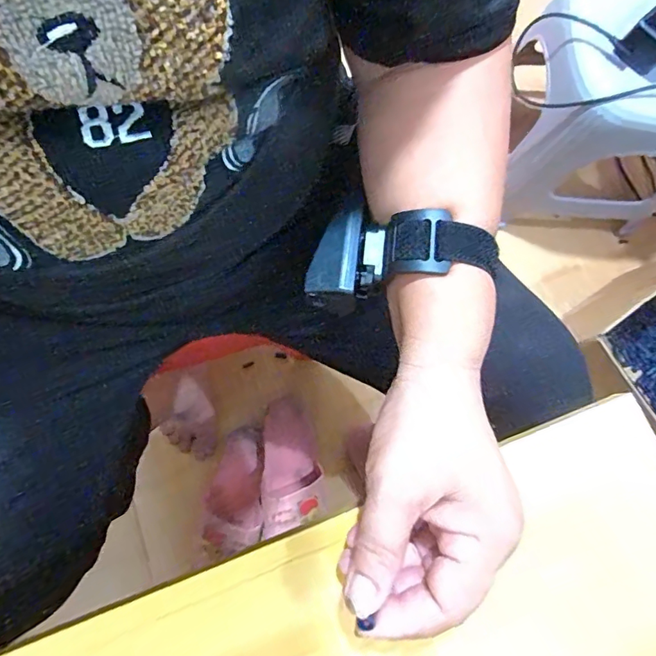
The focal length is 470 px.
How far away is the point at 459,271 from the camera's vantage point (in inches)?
9.65

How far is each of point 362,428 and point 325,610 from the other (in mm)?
476

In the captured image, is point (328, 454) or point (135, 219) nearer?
point (135, 219)

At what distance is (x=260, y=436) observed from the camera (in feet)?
2.427

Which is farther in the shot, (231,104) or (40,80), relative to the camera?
(231,104)

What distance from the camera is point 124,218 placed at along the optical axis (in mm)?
219

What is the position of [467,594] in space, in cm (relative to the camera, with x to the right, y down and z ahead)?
(5.8, 11.0, 22.2)

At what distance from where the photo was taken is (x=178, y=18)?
0.150 m

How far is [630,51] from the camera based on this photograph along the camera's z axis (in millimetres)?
573

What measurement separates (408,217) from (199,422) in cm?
56.1

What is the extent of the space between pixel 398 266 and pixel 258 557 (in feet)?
0.566

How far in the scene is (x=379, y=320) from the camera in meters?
0.362

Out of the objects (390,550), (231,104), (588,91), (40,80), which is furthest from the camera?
(588,91)

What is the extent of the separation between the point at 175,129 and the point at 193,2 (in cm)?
5.8

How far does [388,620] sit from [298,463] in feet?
1.669

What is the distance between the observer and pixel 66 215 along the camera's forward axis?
0.677 ft

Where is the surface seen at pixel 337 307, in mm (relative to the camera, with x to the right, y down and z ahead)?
(5, -18, 359)

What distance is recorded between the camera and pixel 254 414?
0.748 meters

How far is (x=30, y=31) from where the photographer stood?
0.451 ft

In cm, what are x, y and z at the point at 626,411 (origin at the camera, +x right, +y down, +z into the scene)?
(17.8, 4.7, 30.6)

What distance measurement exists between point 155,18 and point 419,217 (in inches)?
6.18

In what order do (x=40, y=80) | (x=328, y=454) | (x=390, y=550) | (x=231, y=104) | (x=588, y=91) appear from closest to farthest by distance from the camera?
(x=40, y=80) → (x=231, y=104) → (x=390, y=550) → (x=588, y=91) → (x=328, y=454)
